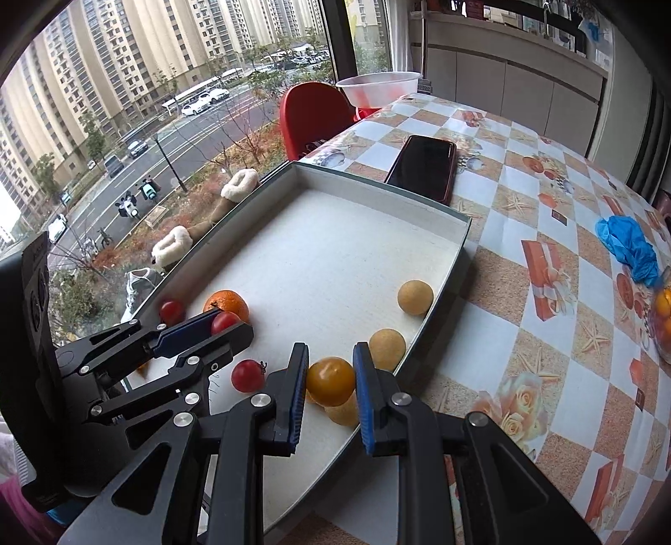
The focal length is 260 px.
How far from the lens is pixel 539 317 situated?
16.8cm

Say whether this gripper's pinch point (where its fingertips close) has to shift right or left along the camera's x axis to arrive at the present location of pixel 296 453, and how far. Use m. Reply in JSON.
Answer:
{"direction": "left", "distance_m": 0.023}

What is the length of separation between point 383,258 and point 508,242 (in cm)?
13.7

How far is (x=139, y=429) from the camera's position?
7.8cm

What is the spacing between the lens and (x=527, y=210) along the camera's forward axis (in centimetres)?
23.4

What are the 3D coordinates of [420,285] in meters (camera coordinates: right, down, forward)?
(0.066, -0.001, 0.178)

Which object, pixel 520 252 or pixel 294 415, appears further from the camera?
pixel 520 252

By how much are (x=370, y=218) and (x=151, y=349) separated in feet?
0.740

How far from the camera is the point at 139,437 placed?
0.077 metres

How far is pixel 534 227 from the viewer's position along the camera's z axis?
0.718ft

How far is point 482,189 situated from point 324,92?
0.823m

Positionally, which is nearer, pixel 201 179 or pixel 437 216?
pixel 437 216

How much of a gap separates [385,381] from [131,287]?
2.844 ft

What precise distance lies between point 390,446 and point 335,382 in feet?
0.142

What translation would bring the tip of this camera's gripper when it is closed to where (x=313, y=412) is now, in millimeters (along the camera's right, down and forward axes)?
(-12, 50, 33)

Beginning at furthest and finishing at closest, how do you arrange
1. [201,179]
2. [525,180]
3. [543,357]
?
[201,179], [525,180], [543,357]

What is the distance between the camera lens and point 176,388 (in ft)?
0.335

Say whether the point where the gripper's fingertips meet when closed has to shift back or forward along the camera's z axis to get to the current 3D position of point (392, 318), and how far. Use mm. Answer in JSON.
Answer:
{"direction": "forward", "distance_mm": 63}

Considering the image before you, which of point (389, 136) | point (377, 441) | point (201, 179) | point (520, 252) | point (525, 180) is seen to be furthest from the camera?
point (201, 179)

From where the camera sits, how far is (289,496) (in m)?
0.130

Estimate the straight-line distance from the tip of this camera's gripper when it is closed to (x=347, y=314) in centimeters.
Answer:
7.3

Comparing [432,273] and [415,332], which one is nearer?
[415,332]

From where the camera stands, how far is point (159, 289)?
0.207 meters

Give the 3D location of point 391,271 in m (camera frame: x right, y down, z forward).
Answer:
(0.053, -0.013, 0.215)

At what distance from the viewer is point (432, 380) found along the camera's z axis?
16.5 centimetres

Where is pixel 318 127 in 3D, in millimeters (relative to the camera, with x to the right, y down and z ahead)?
(-40, -592, 826)

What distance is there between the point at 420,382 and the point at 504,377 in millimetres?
68
